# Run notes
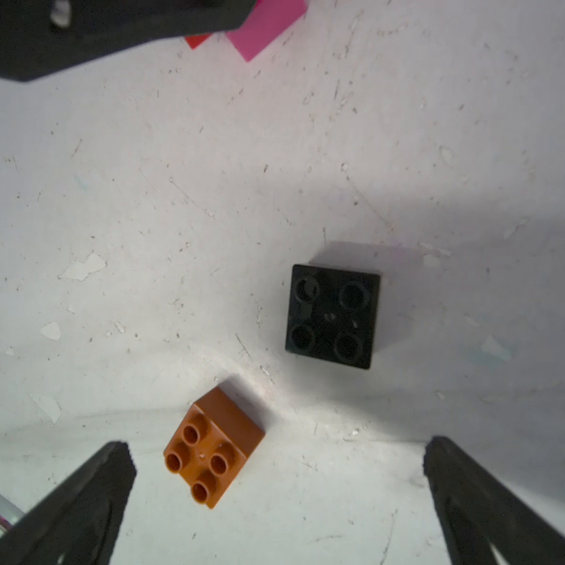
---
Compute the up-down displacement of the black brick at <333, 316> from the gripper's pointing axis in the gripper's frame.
up: 26 millimetres
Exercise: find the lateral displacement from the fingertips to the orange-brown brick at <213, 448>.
left: 26 millimetres
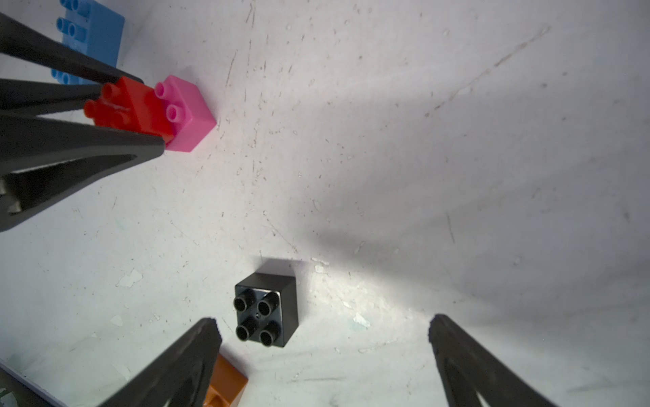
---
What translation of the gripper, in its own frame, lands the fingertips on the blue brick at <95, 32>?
left: 163 millimetres; up: 115 millimetres; forward: 132 millimetres
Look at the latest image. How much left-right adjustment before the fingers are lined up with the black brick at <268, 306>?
left: 29 millimetres
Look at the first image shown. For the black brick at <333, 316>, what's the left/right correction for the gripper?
right: 20 millimetres
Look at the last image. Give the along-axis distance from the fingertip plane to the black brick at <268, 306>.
23 millimetres
